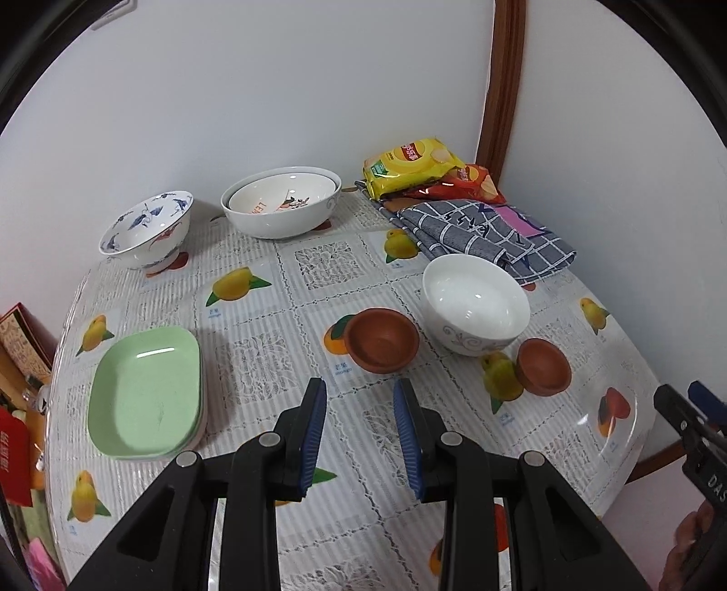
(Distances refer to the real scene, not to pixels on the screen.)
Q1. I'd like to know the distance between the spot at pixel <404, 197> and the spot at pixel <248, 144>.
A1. 315 millimeters

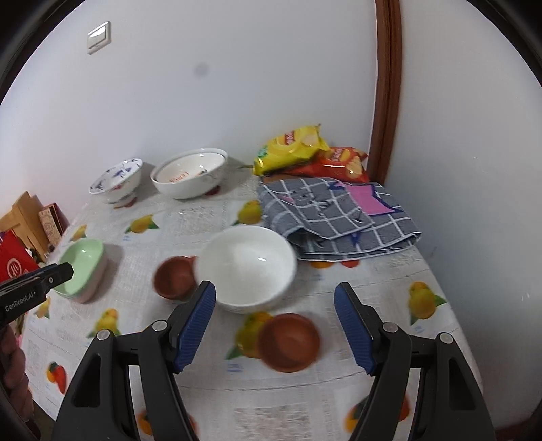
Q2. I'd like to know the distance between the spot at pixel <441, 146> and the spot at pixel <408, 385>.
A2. 467 millimeters

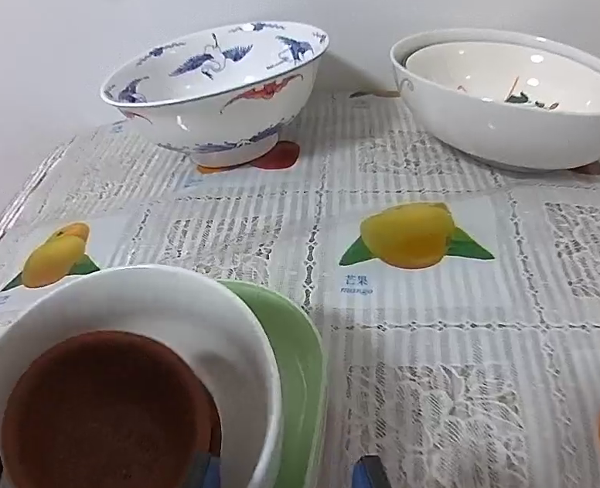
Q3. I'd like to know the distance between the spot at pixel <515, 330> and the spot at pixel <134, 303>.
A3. 179 millimeters

